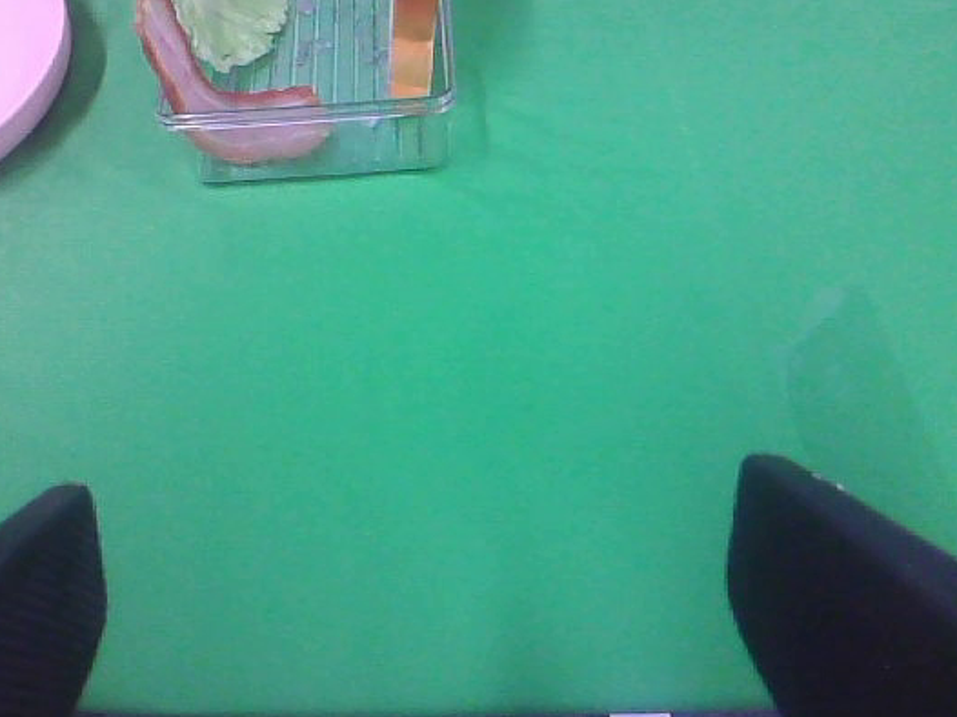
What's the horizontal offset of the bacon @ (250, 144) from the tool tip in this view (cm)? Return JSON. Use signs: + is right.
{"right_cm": -6.1}
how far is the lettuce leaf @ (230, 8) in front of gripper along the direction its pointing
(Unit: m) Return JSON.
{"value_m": 0.408}
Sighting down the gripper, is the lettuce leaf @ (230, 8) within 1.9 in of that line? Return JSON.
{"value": false}
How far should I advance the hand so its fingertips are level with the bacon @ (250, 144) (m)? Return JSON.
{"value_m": 0.309}
